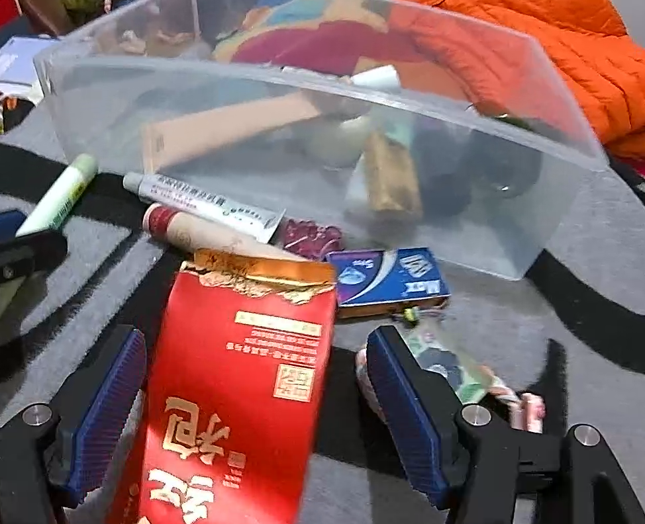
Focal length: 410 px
Prompt: How far back from the lens is the orange jacket at (559, 57)?
Response: about 0.407m

Prompt: How far back from the lens is the surface at (480, 329)?
Response: about 0.159m

Prompt: At what distance from the camera does the white tube at (208, 203) appear?
Response: about 0.179m

